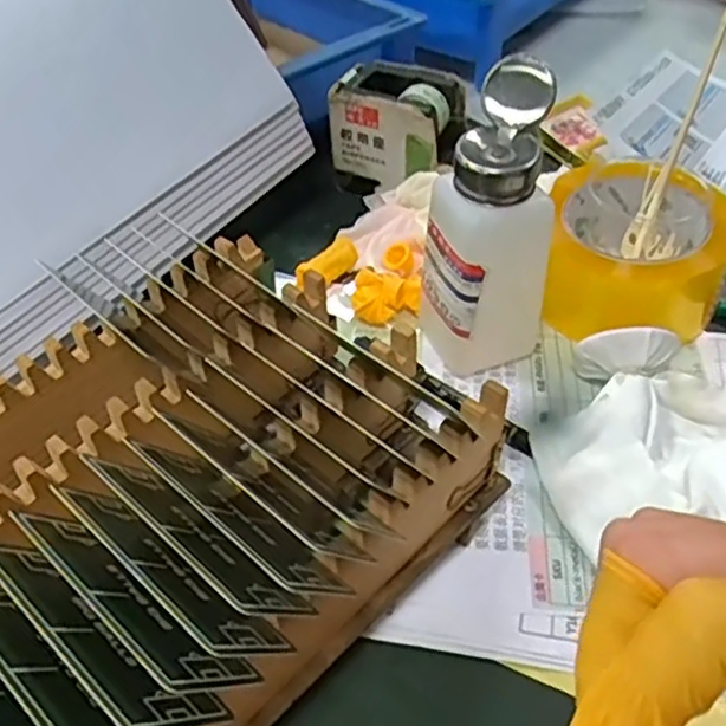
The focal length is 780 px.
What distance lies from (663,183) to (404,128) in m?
0.160

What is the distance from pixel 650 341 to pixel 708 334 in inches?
3.18

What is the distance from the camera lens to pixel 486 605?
0.336 m

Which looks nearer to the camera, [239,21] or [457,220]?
[457,220]

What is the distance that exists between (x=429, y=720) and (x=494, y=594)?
61mm

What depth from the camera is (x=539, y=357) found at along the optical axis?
0.438 m

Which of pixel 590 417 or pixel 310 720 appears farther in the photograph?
pixel 590 417

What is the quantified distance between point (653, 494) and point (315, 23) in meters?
0.486

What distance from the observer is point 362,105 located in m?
0.499

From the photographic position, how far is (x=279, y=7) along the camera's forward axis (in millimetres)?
656

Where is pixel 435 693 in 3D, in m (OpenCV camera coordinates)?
(0.029, 0.133, 0.313)

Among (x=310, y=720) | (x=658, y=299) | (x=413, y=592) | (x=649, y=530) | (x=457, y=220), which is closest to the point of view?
(x=649, y=530)

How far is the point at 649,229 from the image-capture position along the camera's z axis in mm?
453

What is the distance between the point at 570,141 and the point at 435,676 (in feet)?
1.357

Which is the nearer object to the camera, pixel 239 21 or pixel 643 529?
pixel 643 529

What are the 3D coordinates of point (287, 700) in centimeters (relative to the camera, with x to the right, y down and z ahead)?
(-2.8, 12.7, 29.2)

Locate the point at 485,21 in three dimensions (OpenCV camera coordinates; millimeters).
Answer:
(94, -263, 597)

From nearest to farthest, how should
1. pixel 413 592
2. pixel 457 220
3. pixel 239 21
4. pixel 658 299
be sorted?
pixel 413 592
pixel 457 220
pixel 658 299
pixel 239 21

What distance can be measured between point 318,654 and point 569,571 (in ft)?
0.392

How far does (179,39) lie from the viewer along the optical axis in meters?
0.452

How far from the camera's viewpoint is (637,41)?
26.80 inches

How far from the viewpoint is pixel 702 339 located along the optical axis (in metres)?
0.443

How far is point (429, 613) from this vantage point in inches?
13.12
